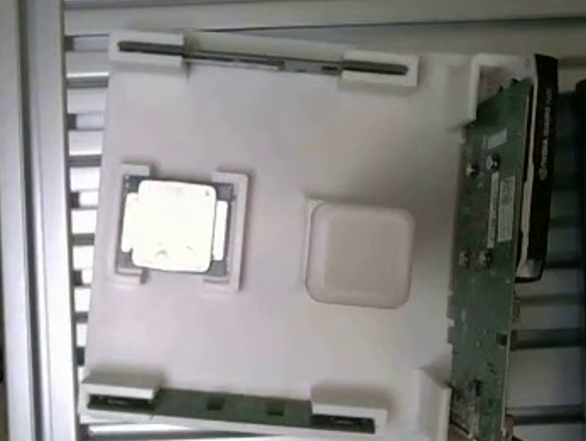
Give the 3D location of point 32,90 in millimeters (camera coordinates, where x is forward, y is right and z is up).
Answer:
(341, -135, 68)

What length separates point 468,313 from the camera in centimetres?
29.6

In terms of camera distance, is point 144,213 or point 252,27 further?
point 252,27

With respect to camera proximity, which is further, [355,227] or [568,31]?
[568,31]

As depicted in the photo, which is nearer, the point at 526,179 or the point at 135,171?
the point at 526,179

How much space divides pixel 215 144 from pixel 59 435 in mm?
169

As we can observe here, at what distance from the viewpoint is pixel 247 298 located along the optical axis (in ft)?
1.08

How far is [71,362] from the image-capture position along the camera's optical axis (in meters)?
0.34

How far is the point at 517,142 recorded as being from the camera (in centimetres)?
26.7

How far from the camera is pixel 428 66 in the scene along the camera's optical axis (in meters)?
0.33

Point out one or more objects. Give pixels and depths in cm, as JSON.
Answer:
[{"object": "larger green expansion card", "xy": [493, 255], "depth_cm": 27.6}, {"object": "flat white plastic tray", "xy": [287, 154], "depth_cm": 33.2}, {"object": "square silver processor chip", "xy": [173, 227], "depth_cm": 31.7}]

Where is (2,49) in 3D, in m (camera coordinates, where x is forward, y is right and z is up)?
(0.337, -0.150, 0.088)

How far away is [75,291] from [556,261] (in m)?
0.25

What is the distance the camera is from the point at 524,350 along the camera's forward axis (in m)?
0.34

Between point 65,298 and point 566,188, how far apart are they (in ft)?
0.86

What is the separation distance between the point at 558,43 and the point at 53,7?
10.20 inches

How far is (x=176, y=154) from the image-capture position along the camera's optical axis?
33.1 cm

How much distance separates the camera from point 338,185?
332 mm
